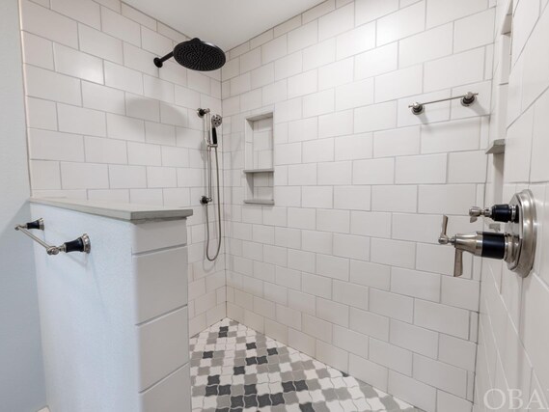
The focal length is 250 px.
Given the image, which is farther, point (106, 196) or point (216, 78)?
point (216, 78)

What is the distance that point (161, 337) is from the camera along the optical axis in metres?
0.54

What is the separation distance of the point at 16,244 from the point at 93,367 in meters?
0.84

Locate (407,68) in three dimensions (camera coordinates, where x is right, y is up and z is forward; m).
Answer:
(0.63, 0.66, 1.22)

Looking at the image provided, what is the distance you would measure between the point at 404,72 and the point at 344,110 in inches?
12.3

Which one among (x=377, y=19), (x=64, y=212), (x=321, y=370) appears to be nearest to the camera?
(x=64, y=212)

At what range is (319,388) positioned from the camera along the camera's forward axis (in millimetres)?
1377

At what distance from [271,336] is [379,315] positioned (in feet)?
2.71

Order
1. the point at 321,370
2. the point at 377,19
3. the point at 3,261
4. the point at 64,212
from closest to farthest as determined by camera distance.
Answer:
the point at 64,212
the point at 3,261
the point at 377,19
the point at 321,370

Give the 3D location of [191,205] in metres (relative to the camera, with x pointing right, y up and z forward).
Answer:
(-0.62, 0.01, 1.81)

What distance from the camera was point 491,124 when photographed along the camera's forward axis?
1.03 meters

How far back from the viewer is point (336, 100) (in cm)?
143

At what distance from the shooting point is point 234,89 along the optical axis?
188 centimetres

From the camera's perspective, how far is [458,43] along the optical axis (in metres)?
1.10

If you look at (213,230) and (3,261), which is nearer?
(3,261)

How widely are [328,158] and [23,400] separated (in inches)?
77.5

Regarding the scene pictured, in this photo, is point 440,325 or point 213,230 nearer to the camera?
point 440,325

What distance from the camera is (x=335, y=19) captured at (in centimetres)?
140

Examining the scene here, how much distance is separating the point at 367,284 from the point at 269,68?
1500 millimetres

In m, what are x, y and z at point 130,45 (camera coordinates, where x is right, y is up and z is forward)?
(-0.85, 0.95, 1.42)

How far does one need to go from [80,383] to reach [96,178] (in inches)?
37.7

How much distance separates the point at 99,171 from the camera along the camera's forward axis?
1.32 metres

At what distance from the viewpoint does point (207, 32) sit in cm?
169
